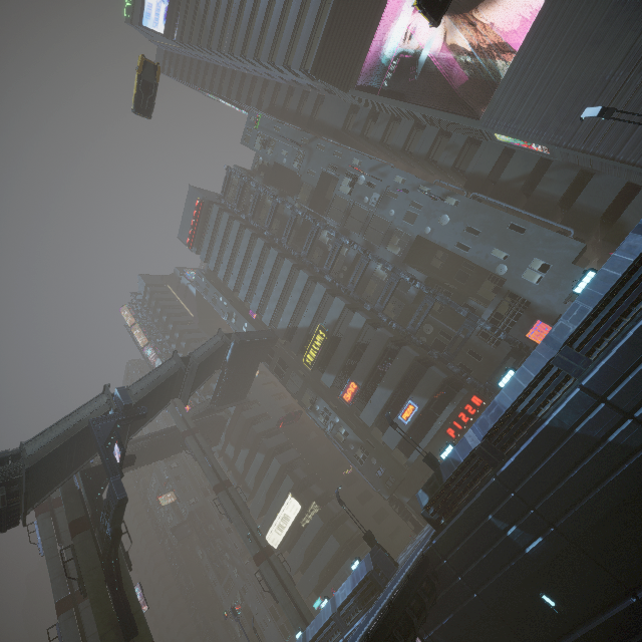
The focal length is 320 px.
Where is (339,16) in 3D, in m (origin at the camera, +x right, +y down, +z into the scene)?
(1.78, -29.22, 30.81)

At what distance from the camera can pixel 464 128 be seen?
2736 centimetres

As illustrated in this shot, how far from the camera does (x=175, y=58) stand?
6241cm

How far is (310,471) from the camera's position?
45.3 m

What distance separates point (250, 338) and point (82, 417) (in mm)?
18399

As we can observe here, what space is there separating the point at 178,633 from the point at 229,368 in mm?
80236

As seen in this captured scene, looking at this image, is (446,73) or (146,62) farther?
(446,73)

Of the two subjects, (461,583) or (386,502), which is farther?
(386,502)

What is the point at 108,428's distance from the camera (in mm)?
21625

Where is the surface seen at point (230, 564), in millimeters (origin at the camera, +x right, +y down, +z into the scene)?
(-16659, 44640, 58906)

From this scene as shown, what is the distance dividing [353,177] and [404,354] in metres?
20.4

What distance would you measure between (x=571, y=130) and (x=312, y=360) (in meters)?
28.9

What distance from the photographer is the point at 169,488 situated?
6738 cm

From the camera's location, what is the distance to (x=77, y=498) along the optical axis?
22.8m

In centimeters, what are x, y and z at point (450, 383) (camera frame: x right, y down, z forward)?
(1118, 540, 2762)

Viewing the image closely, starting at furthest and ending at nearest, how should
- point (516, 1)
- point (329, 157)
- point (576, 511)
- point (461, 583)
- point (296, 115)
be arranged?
point (296, 115), point (329, 157), point (516, 1), point (461, 583), point (576, 511)

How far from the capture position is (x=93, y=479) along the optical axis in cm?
2355

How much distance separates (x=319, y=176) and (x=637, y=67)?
89.2 ft

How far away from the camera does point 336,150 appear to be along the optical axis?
36750 millimetres

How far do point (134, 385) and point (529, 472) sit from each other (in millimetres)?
27815

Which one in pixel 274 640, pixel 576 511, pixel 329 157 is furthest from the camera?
pixel 274 640

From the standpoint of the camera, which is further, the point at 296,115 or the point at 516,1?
the point at 296,115

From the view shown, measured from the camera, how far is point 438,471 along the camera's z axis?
18734 mm
